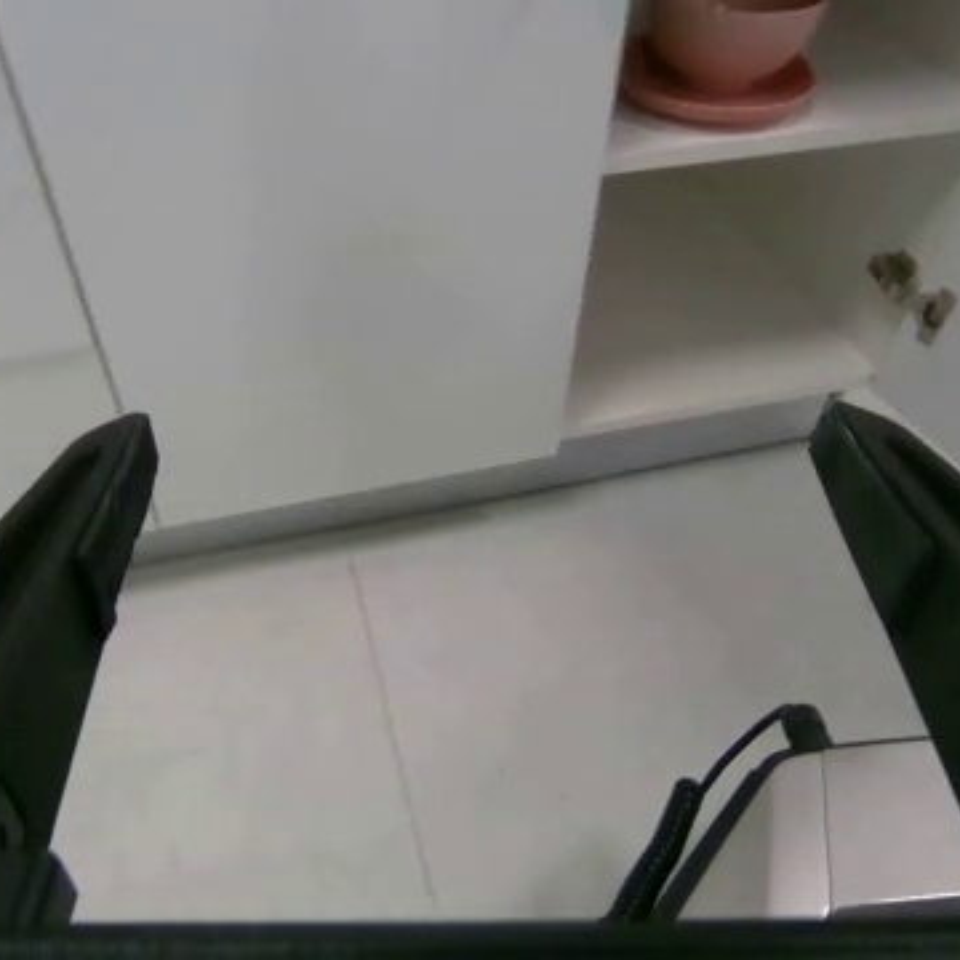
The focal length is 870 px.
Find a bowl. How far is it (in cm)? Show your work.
Location: (726, 41)
Endpoints: (654, 46), (804, 46)
Size in pixels = 804 - 654 = 150 px
Real size ≈ 11.6 cm
Distance from the camera = focal length × real size / size in pixels = 870 × 11.6 / 150 = 67.3 cm
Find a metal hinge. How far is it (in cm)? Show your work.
Location: (892, 268)
Endpoints: (876, 254), (945, 324)
Size in pixels = √((945 - 876)² + (324 - 254)²) = 98 px
Real size ≈ 9.8 cm
Distance from the camera = focal length × real size / size in pixels = 870 × 9.8 / 98 = 87.0 cm
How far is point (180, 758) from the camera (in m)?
0.74
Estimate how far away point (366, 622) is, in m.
0.83
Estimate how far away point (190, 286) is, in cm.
60.7
